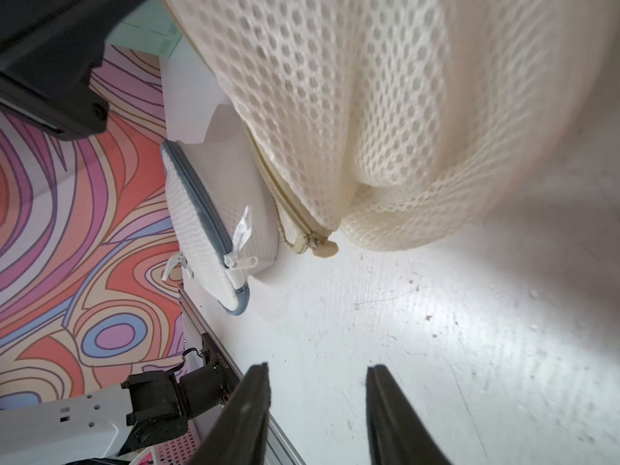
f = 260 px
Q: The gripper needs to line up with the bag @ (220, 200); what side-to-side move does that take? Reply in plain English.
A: The side offset from the fingertips to the bag @ (220, 200) works out to 2.9 inches left.
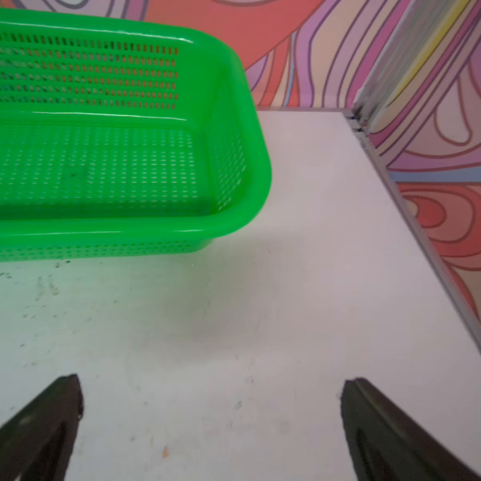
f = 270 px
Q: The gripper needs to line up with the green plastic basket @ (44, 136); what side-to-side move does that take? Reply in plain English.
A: The side offset from the fingertips to the green plastic basket @ (44, 136) works out to 8.8 inches left.
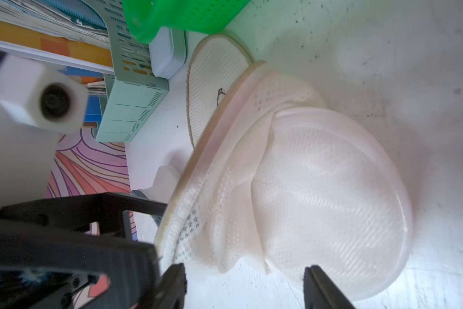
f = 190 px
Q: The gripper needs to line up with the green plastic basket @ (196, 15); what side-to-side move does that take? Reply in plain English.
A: The side offset from the fingertips to the green plastic basket @ (196, 15) works out to 2.3 inches left.
